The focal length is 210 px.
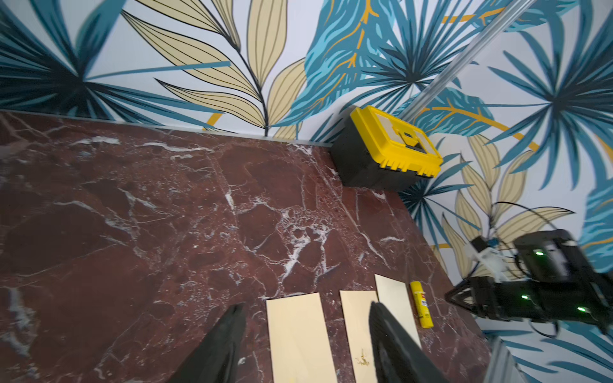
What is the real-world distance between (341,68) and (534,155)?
581 mm

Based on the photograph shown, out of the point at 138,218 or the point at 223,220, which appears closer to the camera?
the point at 138,218

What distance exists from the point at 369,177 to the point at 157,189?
0.513 metres

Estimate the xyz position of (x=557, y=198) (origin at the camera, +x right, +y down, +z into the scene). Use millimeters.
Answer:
(669, 19, 568)

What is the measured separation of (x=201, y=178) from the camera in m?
0.406

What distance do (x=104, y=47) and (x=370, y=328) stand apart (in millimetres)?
457

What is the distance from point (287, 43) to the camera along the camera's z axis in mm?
424

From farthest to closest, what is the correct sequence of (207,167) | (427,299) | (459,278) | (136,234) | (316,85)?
1. (459,278)
2. (427,299)
3. (316,85)
4. (207,167)
5. (136,234)

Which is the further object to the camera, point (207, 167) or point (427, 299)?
point (427, 299)

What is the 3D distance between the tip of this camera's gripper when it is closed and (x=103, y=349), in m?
0.285

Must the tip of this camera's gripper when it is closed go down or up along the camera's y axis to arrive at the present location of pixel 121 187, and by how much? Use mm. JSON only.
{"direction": "up", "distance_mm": 56}

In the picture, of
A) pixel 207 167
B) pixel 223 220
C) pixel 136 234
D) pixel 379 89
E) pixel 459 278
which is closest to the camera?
pixel 136 234

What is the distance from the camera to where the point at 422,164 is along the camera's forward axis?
25.73 inches

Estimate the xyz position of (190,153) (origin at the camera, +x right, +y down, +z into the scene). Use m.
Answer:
(-0.227, -0.069, 0.423)

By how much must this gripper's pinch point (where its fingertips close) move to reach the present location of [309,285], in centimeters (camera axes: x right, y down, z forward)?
(0.8, 12.0, 31.7)

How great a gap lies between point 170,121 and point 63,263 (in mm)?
289

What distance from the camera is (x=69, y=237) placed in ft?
0.876

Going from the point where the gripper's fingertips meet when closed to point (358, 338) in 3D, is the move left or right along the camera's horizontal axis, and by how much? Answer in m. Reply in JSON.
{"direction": "right", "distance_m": 0.100}

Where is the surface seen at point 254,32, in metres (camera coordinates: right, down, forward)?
(-0.090, -0.264, 0.382)

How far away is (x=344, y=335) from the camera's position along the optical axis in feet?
1.308

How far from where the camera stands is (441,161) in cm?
72.0

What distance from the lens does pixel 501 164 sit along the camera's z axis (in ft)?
2.125

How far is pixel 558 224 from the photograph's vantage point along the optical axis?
570 millimetres

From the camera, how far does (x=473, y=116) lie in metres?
0.691

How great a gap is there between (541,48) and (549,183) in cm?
34.1

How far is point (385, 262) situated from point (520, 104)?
57.3 centimetres

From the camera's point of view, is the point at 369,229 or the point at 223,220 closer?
the point at 223,220
